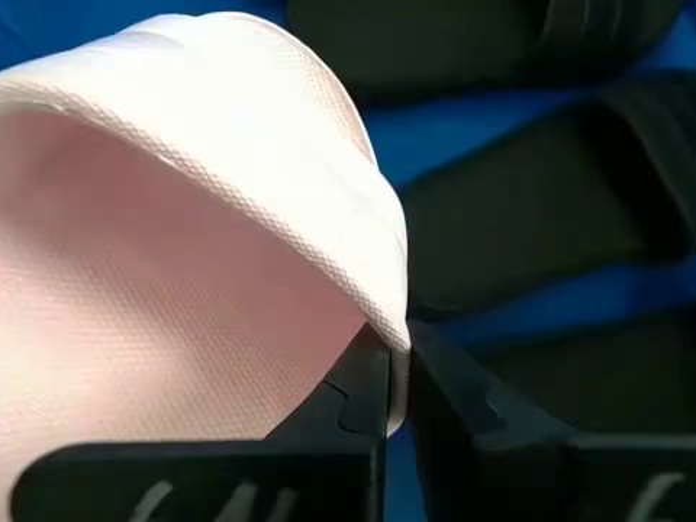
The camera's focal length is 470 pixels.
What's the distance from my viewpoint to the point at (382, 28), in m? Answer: I'd say 0.240 meters.
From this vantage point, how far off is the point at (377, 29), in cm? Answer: Depth: 23.9 centimeters.
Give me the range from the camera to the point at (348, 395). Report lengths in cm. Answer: About 7.0 centimeters.
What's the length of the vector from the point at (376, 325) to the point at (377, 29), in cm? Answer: Roughly 19.5 centimeters.
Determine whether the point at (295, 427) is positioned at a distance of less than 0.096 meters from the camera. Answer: yes
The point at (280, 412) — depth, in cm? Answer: The camera is 13.7 centimeters from the point at (280, 412).
